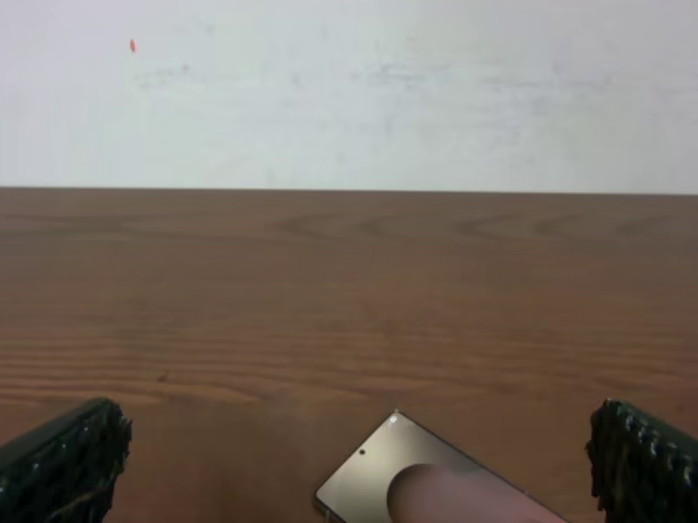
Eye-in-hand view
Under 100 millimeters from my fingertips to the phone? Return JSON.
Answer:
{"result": false}
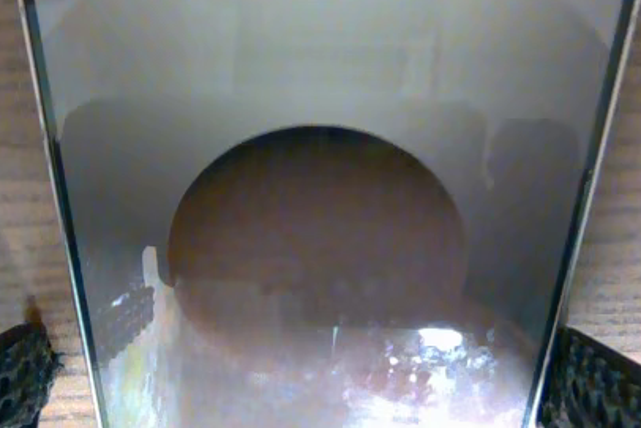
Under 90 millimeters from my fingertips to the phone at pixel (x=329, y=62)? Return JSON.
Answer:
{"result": true}
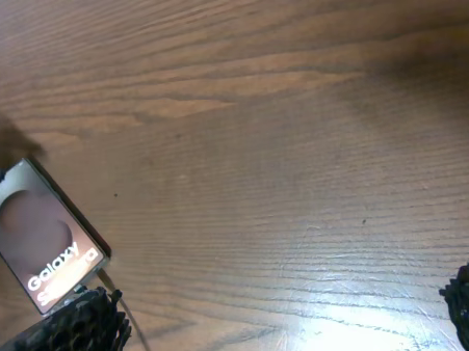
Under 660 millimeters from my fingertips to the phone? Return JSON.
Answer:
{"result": true}
